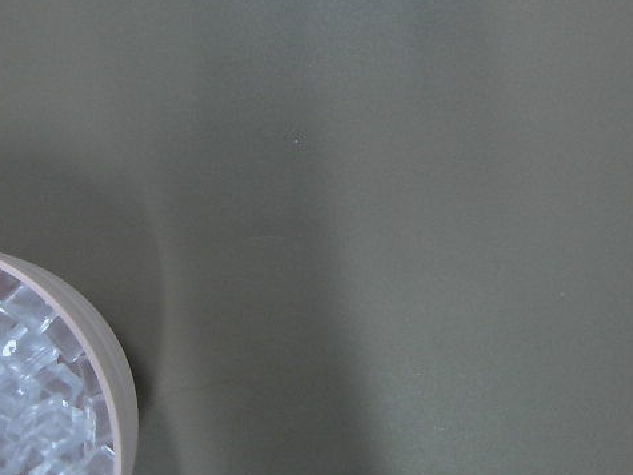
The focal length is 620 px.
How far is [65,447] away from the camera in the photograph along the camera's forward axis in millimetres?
332

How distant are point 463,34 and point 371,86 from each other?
60mm

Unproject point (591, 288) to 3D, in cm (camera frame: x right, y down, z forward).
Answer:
(15.6, 2.9, 35.5)

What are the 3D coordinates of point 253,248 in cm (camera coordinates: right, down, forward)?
(-3.8, 0.7, 37.3)

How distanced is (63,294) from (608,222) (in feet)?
0.975

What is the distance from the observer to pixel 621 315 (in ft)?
1.164

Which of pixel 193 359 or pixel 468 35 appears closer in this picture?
pixel 468 35

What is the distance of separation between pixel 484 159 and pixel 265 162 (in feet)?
0.421

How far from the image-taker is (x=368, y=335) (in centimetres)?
37.0

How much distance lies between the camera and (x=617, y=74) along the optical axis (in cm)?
34.6

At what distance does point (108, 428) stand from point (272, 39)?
0.778 feet

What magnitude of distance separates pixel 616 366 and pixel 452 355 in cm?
9.2

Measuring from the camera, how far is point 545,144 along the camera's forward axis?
35.2 cm

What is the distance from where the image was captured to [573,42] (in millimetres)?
347

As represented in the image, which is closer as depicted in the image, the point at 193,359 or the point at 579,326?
the point at 579,326

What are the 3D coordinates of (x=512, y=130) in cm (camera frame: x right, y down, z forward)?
(11.3, -6.2, 35.3)

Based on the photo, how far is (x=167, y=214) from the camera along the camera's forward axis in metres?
0.377

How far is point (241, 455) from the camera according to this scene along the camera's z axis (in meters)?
0.383

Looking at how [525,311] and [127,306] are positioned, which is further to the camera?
[127,306]

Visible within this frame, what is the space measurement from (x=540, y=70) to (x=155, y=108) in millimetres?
229

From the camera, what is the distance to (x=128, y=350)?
0.386 meters
